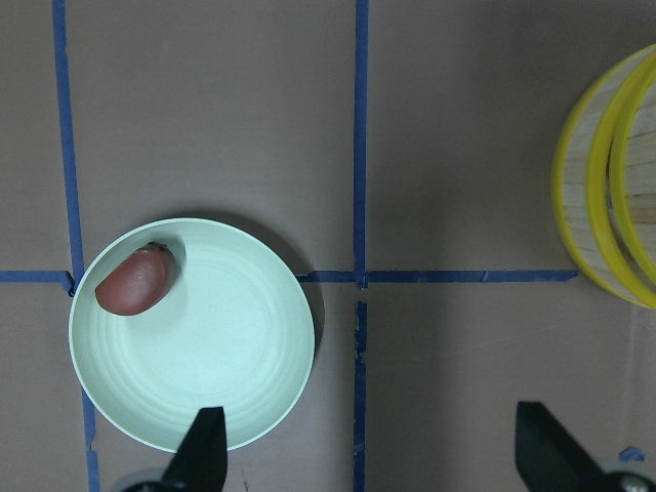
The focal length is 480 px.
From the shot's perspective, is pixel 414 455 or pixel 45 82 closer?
pixel 45 82

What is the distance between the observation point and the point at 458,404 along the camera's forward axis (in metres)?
0.42

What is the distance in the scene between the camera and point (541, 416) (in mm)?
136

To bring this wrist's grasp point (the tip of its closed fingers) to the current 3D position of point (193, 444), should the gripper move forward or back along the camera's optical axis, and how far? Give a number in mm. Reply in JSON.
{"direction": "back", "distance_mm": 36}

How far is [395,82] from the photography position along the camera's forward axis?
381 mm

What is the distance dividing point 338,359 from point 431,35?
0.28 m

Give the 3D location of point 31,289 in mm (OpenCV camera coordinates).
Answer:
(-256, 36, 405)

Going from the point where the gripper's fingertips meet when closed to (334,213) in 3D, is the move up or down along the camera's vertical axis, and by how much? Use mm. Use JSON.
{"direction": "up", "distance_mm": 86}

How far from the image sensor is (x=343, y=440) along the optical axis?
0.42 metres

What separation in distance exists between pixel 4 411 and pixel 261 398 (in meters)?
0.23

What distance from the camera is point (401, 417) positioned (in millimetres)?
422

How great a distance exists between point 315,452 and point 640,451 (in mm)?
293

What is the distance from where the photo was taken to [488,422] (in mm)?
422

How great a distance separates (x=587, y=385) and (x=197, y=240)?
0.36m

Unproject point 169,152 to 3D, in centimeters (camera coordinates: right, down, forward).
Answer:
(-13.2, -7.8, 38.9)

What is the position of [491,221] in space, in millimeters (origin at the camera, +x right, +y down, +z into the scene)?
(134, -22, 397)

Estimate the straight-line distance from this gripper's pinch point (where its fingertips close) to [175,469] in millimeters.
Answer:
68

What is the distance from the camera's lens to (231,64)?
379 mm

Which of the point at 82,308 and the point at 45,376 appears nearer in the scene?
the point at 82,308

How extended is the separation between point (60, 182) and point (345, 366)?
0.28m

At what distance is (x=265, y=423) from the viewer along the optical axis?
0.40 meters

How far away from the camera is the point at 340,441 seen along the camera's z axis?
0.42 m

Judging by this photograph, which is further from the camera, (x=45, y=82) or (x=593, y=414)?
(x=593, y=414)

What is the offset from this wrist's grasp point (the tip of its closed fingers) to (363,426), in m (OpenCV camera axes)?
(0.017, 0.102, 0.263)

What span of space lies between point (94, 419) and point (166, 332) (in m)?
0.11
